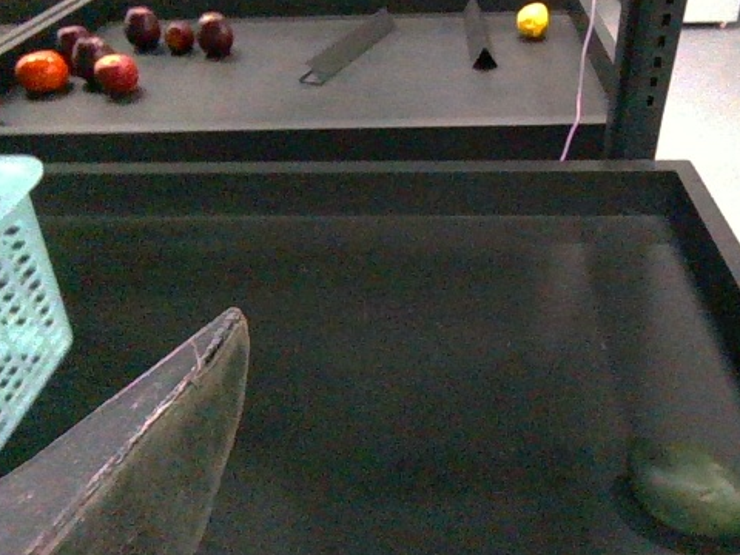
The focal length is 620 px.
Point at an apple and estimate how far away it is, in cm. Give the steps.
Position in the image: (142, 28)
Edges: (138, 6), (146, 50)
Size in pixels = sqrt((146 - 138)**2 + (50 - 6)**2) = 45 px
Actual size ~ 9.6 cm
Distance = focal length * actual size / size in pixels = 620 * 9.6 / 45 = 132.3 cm
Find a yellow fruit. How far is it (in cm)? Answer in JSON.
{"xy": [532, 17], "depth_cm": 131.6}
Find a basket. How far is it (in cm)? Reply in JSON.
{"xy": [11, 322], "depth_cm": 49.8}
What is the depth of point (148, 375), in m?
0.080
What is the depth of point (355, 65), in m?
1.241
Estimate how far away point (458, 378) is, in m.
0.592
